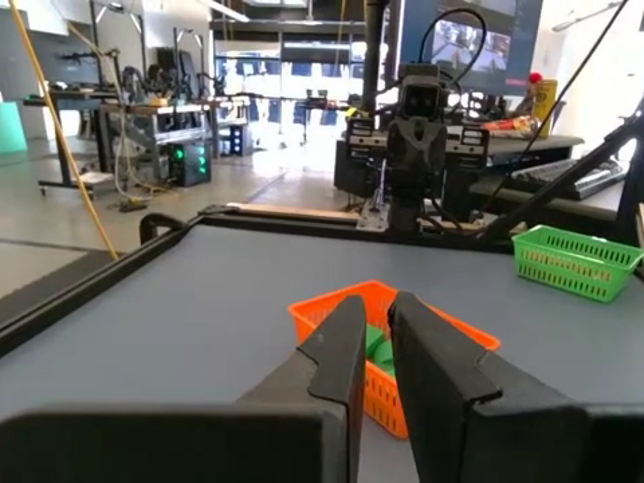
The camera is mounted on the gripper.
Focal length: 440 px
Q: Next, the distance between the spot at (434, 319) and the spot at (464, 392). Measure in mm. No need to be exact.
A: 29 mm
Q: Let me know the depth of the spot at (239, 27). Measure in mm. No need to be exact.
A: 4682 mm
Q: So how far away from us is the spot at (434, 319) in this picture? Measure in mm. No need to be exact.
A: 88 mm
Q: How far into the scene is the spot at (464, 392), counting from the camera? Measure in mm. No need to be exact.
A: 60 mm
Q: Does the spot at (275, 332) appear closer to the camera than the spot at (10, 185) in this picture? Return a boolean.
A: True
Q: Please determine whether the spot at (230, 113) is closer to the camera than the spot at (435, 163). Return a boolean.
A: False
